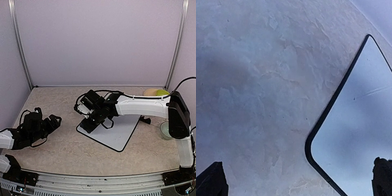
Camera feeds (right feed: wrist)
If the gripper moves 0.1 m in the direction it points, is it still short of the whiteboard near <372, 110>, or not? Yes.
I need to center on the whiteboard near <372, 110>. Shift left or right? Right for the whiteboard near <372, 110>.
